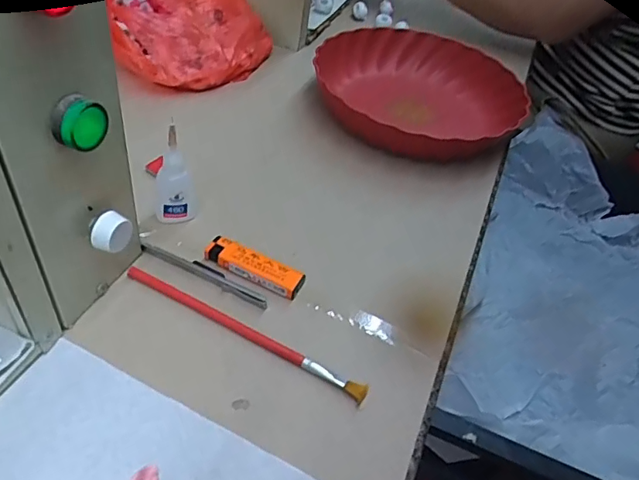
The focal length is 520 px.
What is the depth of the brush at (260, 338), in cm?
36.9
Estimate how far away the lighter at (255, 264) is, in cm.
40.7
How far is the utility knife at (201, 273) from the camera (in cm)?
40.2
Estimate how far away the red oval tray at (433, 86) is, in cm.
60.1
